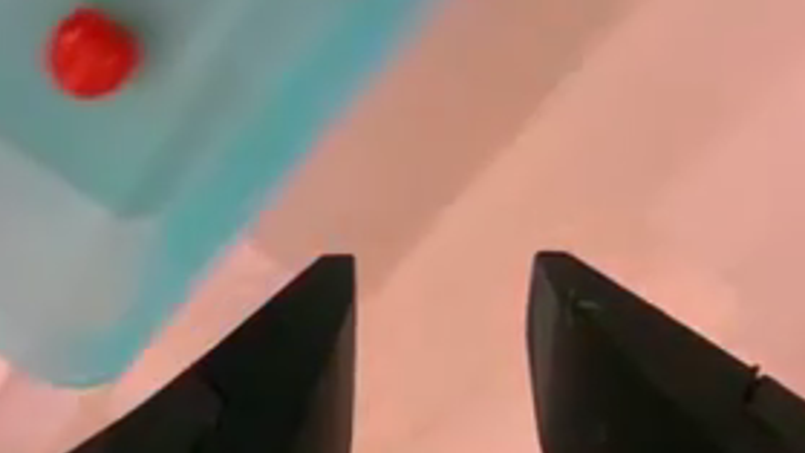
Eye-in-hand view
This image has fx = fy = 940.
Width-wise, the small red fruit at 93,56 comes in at 23 mm.
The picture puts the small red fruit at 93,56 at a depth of 255 mm.
